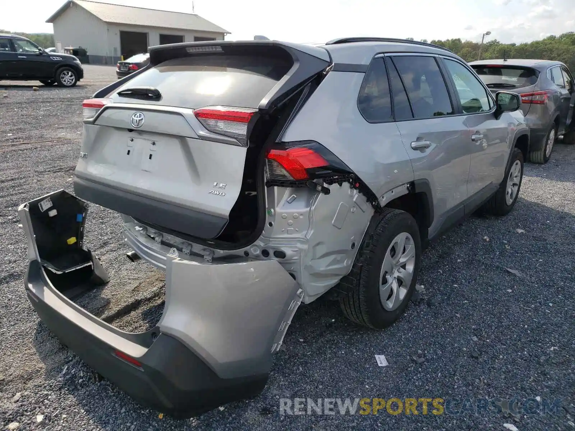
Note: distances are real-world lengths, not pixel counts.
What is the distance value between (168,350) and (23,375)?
1.21 m

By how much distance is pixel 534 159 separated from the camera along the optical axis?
825 centimetres

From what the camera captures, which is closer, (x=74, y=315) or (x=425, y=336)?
(x=74, y=315)

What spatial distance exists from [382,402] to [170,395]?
1.20 m

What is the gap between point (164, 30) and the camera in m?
42.0

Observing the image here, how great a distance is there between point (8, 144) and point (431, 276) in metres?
7.78

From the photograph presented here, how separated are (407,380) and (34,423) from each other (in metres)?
2.06

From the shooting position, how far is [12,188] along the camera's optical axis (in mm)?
5691

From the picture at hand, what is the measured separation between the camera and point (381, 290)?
9.53 ft

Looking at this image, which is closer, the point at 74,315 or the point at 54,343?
the point at 74,315

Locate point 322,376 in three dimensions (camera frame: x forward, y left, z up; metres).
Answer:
(2.64, -0.21, -0.98)

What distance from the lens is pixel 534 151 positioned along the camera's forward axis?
8102mm

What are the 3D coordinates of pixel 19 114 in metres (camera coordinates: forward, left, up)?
(10.58, 6.47, 2.43)

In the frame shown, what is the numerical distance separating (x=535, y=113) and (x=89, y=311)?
7697 mm

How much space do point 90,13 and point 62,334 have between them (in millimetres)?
46201

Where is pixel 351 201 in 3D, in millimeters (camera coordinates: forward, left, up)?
(2465, -361, 80)

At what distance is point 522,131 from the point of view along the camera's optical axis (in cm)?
515

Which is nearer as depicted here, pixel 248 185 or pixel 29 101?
pixel 248 185

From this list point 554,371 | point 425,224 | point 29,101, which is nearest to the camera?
point 554,371

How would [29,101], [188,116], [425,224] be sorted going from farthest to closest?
[29,101], [425,224], [188,116]

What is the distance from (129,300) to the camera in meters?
3.32

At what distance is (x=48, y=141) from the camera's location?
8344mm

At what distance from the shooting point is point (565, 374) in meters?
2.70
